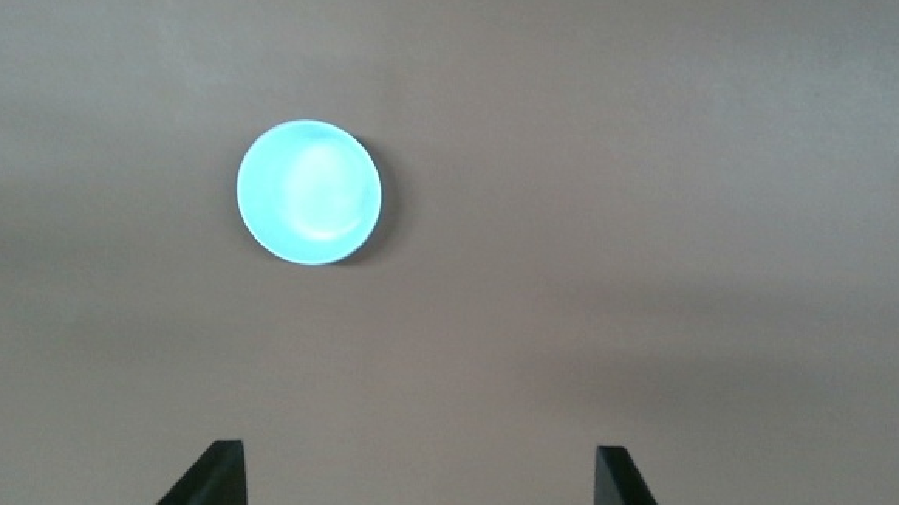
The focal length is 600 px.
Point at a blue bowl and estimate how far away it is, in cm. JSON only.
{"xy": [308, 192], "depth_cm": 53.7}
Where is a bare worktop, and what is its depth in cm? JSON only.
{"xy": [663, 177], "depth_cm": 54.0}
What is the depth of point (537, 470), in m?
0.578
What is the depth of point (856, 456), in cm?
57.6
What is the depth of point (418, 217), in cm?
54.5
